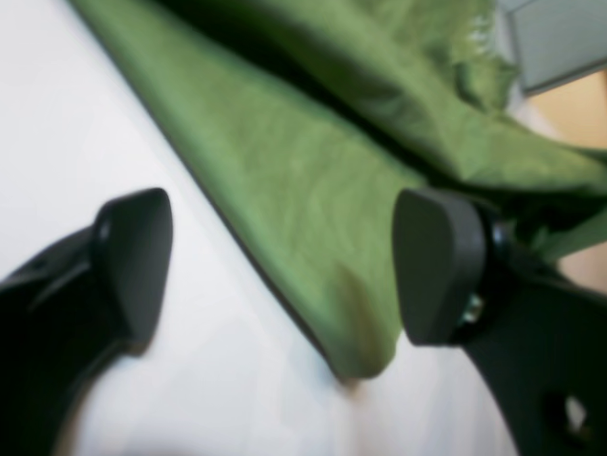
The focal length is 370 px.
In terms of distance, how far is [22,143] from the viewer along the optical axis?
0.315 feet

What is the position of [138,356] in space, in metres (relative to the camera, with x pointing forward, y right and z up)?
(0.105, -0.049, -0.038)

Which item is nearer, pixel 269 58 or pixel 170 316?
pixel 170 316

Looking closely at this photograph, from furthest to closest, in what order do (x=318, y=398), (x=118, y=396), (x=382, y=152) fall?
(x=382, y=152)
(x=318, y=398)
(x=118, y=396)

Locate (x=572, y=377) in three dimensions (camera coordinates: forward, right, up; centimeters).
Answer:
(6.2, 4.4, -2.5)

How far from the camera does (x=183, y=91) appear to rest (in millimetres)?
129

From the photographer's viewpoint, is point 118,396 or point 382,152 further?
point 382,152

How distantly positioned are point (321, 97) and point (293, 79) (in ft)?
0.057

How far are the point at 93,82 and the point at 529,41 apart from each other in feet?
1.634

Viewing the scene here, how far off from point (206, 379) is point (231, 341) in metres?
0.015

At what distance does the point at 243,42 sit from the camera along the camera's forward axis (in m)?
0.152

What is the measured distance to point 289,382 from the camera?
137 millimetres

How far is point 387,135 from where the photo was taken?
0.205 metres

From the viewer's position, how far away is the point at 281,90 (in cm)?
16.6

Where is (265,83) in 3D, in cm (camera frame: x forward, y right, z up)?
(16.1, -1.7, 6.3)

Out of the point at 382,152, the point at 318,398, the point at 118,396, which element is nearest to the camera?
the point at 118,396

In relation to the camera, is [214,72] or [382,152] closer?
[214,72]

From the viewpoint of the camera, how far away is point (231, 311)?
0.127m

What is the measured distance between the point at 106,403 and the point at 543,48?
21.14 inches

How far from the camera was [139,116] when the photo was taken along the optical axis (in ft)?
0.391

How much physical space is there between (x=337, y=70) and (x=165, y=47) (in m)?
0.076

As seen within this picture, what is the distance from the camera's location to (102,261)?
0.069m

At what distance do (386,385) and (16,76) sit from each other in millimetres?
180
